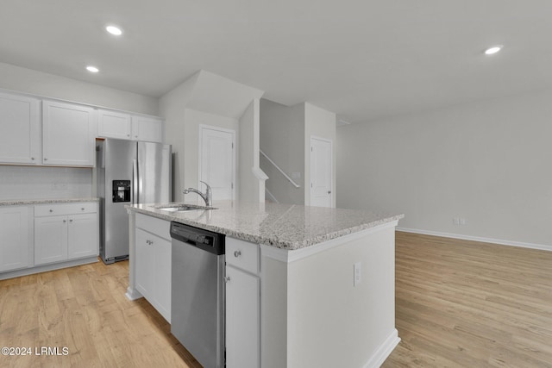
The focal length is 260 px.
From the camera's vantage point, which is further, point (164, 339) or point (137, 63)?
point (137, 63)

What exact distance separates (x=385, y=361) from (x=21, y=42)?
443 centimetres

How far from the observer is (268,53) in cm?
299

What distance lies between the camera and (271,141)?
5.49 meters

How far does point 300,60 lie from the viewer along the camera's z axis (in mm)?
3154

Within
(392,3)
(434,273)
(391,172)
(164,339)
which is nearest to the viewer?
(164,339)

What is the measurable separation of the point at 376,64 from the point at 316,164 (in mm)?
2240

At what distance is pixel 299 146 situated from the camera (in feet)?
16.1

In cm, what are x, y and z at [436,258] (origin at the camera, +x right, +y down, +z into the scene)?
(231, 106, 368)

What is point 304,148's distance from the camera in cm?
482

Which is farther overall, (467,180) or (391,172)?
(391,172)

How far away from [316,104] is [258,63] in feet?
6.60

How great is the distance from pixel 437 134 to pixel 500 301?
12.2 feet

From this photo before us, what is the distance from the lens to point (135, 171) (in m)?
3.61

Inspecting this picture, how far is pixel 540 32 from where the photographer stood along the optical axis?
2572 mm

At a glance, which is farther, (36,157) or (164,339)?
(36,157)

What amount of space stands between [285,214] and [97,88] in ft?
12.8

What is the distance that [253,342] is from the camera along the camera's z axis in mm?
1108

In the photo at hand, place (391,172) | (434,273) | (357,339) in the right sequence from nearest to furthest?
(357,339)
(434,273)
(391,172)

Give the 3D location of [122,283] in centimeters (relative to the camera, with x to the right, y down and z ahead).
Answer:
(-165, 107, 274)

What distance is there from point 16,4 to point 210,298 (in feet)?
9.57

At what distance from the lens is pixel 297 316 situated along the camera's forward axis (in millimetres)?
1017

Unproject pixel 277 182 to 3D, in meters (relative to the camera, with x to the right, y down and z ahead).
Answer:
(0.03, -0.04, 5.31)
